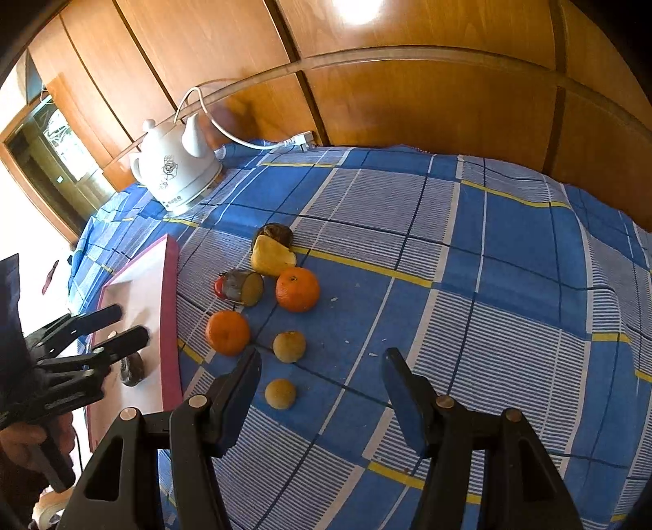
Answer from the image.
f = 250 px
Find a wood-panelled wall and give the pixel. If it isn't there, say 'absent'.
(408,106)
Less than 50 cm between the lens and the blue plaid cloth at (469,261)? Reply YES or NO. If it isn't there, say 'absent'.
YES
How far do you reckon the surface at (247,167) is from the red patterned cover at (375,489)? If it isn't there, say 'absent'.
absent
